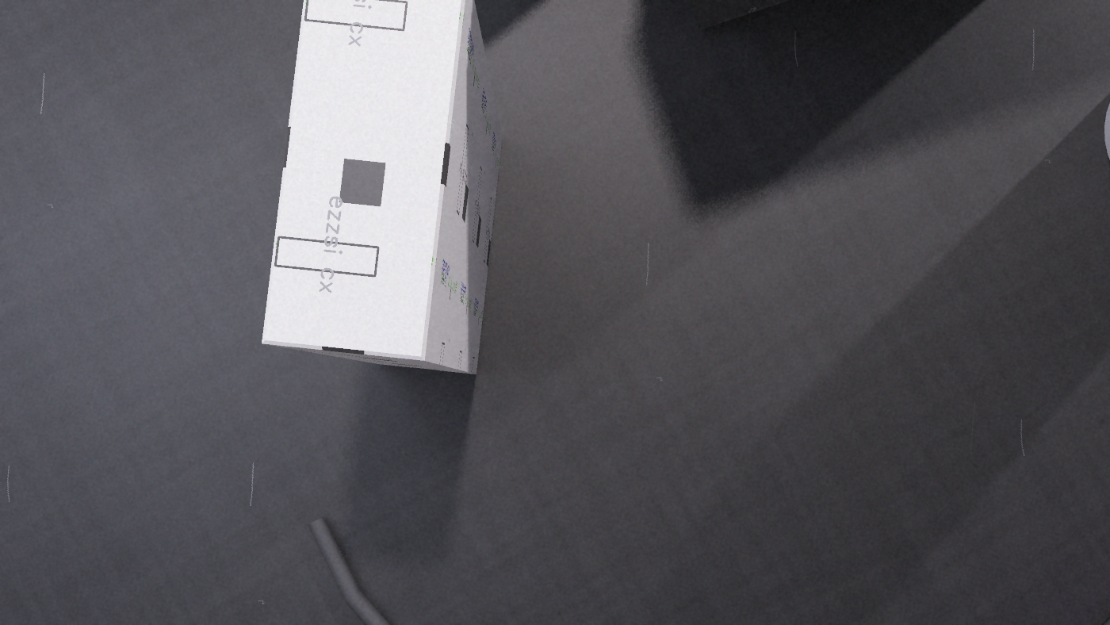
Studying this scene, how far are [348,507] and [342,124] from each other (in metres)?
0.198

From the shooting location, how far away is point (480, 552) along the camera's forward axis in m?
0.421

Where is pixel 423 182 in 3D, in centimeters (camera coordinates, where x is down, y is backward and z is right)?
(-2.8, -25.9, -2.9)

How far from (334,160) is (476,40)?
2.35 inches

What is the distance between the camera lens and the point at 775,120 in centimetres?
43.2

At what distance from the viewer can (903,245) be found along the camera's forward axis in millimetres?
429

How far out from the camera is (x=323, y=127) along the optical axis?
0.260 metres

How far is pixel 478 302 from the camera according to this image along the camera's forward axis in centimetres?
39.8

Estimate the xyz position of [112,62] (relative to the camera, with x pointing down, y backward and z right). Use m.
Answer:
(-0.091, -0.434, -0.161)

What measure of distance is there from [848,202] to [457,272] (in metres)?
0.179

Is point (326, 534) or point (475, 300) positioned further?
point (326, 534)

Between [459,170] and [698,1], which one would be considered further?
[698,1]

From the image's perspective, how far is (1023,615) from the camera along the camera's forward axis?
16.52 inches

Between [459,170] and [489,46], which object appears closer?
[459,170]

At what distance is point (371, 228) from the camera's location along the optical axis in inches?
10.17

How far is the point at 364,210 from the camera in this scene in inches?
10.18

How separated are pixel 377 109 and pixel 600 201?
0.179m

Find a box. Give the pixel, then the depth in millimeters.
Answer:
(387, 186), 259 millimeters
